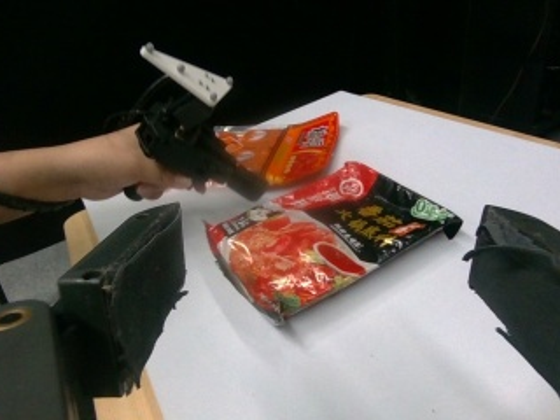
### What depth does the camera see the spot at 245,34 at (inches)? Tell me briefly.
That's 49.9 inches.

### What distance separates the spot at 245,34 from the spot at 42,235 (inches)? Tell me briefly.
Straight line: 39.9 inches.

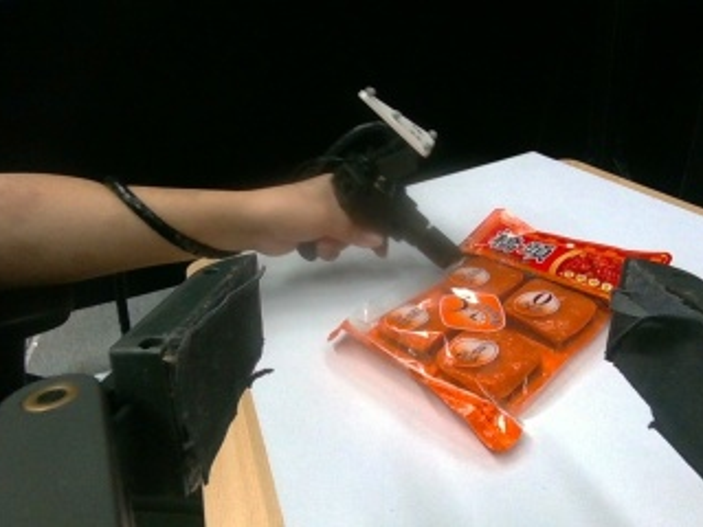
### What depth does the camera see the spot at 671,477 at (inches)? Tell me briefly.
That's 10.1 inches.

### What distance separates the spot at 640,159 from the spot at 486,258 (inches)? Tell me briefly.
Straight line: 55.4 inches.

